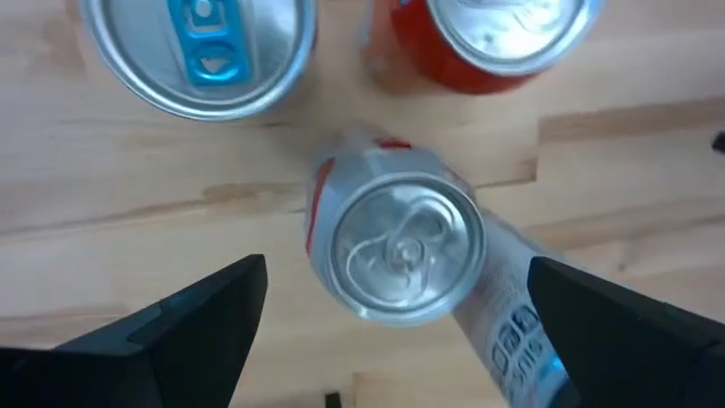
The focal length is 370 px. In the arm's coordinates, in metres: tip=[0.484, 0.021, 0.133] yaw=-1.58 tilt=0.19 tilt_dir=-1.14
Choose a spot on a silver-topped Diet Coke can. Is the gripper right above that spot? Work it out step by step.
Silver-topped Diet Coke can: pixel (399, 252)
Where the gripper would land: (392, 260)
Error right in the picture ≈ 0.003 m
Error up in the picture ≈ 0.002 m
Picture right, in the arm's axes = (cos(yaw), sin(yaw)) = (cos(-1.58), sin(-1.58)) = (-0.009, -1.000)
Picture up, in the arm's axes = (-sin(yaw), cos(yaw)) = (1.000, -0.009)
Move = error right × picture right + error up × picture up = 0.003 × (-0.009, -1.000) + 0.002 × (1.000, -0.009) = (0.002, -0.003) m
Target = tip + move = (0.484, 0.021) + (0.002, -0.003) = (0.486, 0.018) m
Length of the move = √(0.002² + (-0.003)²) = 0.004 m
Lined up (within 0.02 m)? 0.004 < 0.02, so yes
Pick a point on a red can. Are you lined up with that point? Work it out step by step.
Red can: pixel (499, 40)
Where the gripper would land: (392, 260)
Error right in the picture ≈ 0.029 m
Error up in the picture ≈ 0.065 m
Picture right, in the arm's axes = (cos(yaw), sin(yaw)) = (cos(-1.58), sin(-1.58)) = (-0.009, -1.000)
Picture up, in the arm's axes = (-sin(yaw), cos(yaw)) = (1.000, -0.009)
Move = error right × picture right + error up × picture up = 0.029 × (-0.009, -1.000) + 0.065 × (1.000, -0.009) = (0.065, -0.030) m
Target = tip + move = (0.484, 0.021) + (0.065, -0.030) = (0.549, -0.009) m
Length of the move = √(0.065² + (-0.030)²) = 0.072 m
Lined up (within 0.02 m)? 0.072 ≥ 0.02, so no
